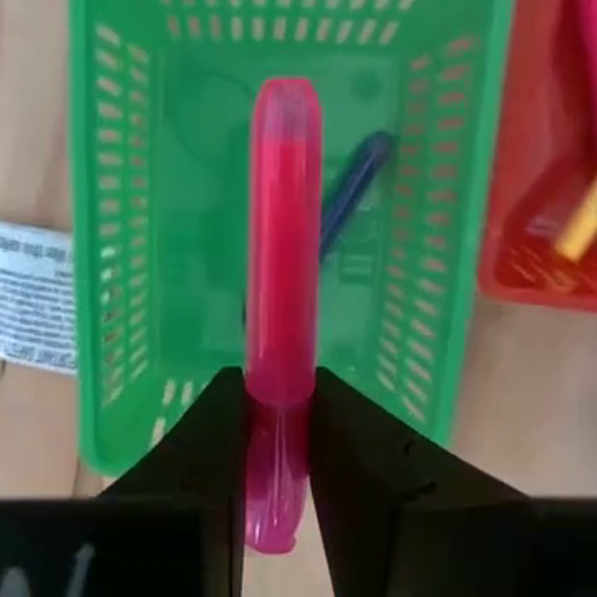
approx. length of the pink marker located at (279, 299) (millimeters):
85
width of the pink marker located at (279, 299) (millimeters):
12
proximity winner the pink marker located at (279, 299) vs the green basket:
pink marker
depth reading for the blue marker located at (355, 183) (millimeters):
195
